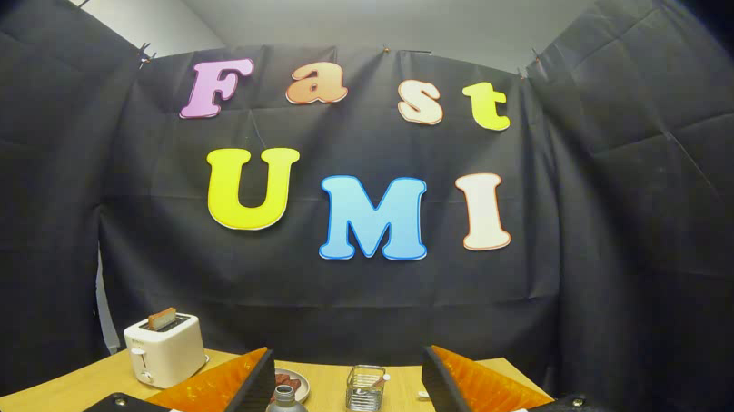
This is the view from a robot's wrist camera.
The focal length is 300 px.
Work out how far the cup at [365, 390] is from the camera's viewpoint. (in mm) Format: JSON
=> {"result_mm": 470}
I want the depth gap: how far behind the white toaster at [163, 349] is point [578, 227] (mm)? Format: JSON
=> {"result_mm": 289}
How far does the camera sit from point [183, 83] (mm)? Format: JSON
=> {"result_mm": 989}
